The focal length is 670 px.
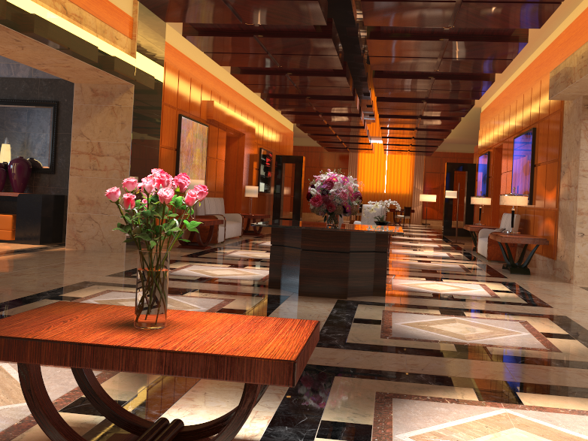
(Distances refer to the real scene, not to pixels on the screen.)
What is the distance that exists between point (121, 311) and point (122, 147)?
847 centimetres

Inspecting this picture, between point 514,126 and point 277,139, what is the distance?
1135 centimetres

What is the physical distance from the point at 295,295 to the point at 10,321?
4.78 metres

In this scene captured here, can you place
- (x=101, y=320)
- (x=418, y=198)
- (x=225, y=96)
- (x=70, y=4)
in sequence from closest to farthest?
(x=101, y=320) → (x=70, y=4) → (x=225, y=96) → (x=418, y=198)

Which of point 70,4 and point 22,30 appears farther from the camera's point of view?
point 70,4

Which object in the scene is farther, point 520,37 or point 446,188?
point 446,188

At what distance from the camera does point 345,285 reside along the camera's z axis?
7.05 metres

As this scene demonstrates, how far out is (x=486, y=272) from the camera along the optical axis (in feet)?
35.2

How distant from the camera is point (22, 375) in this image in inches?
94.9

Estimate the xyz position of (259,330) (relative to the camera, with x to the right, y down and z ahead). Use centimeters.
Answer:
(-13, 42, 255)

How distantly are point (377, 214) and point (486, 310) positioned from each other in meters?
8.17

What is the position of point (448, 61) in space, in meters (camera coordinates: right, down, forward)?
(2.40, -2.47, 10.22)

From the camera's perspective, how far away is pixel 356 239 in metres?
7.22

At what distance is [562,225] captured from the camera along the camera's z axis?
10.3m

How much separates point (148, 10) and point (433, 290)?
22.3 feet

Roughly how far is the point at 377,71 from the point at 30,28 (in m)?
6.28

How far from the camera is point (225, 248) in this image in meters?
12.8

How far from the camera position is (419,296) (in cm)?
755

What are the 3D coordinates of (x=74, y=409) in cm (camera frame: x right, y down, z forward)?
(-103, 89, 317)

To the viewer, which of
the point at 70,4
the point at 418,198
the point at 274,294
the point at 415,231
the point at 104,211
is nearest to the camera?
the point at 274,294

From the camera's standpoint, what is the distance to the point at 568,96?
31.8 ft

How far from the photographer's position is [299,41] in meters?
9.46
